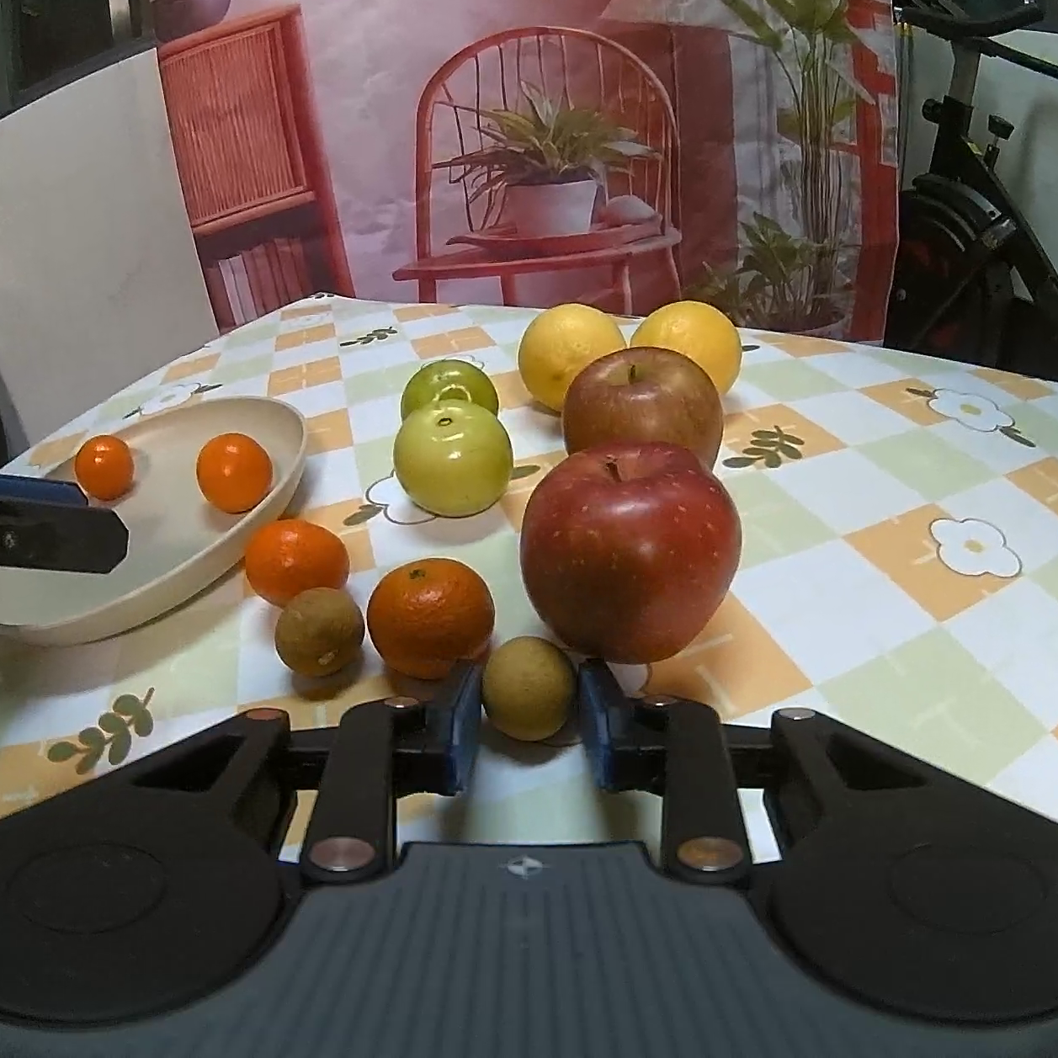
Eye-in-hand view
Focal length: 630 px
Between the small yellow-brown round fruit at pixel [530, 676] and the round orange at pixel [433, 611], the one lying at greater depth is the round orange.
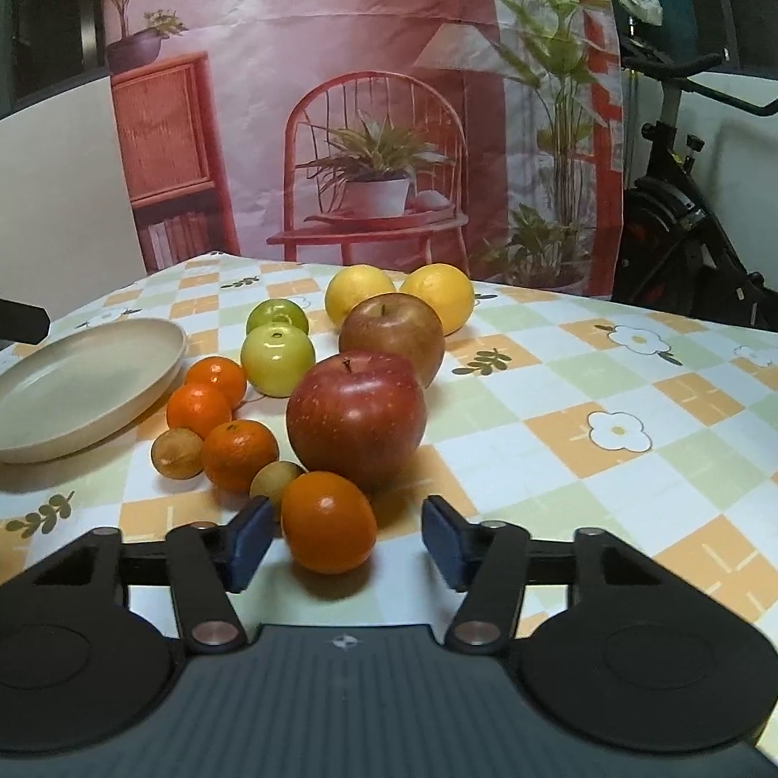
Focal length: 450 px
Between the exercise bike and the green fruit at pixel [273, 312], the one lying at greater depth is the exercise bike.
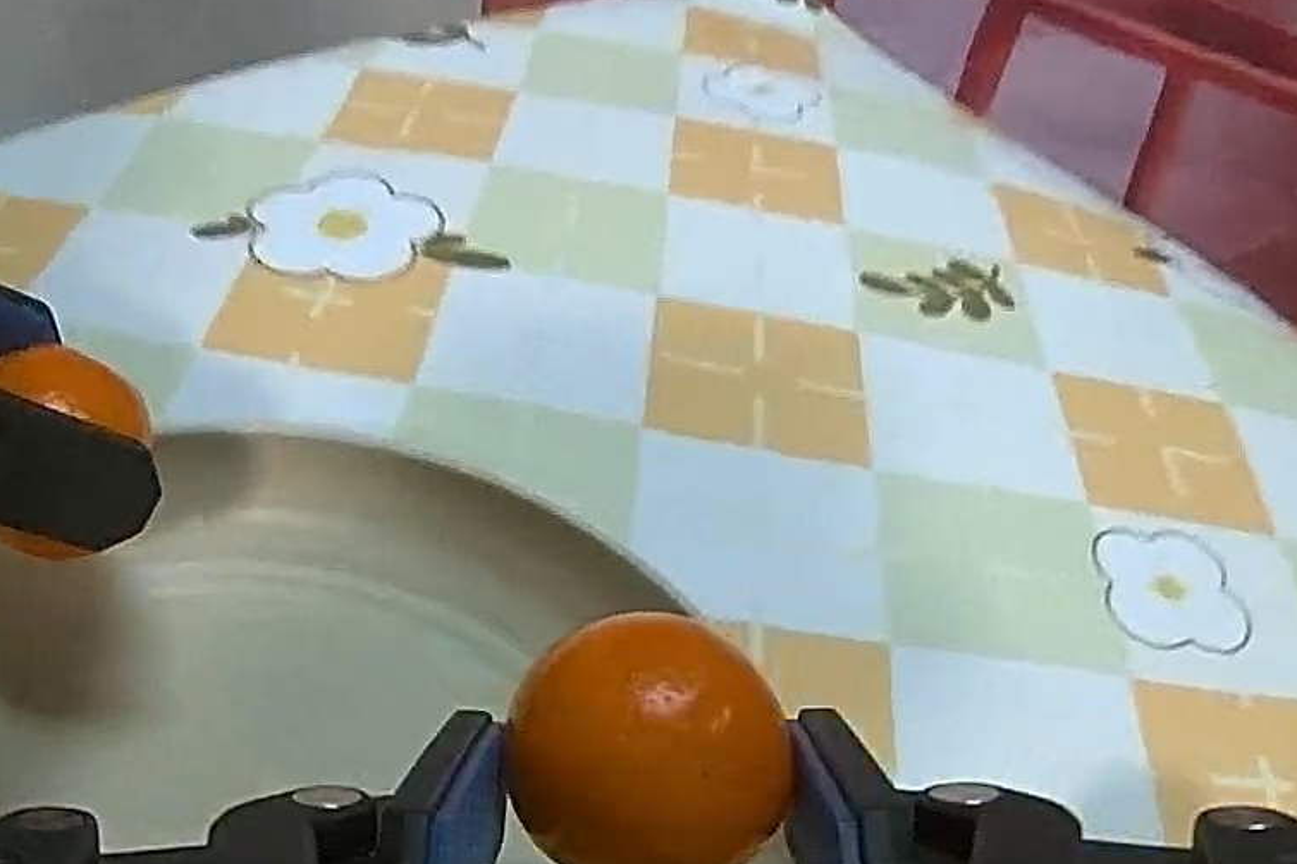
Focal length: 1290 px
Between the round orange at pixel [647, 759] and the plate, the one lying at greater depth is the plate.
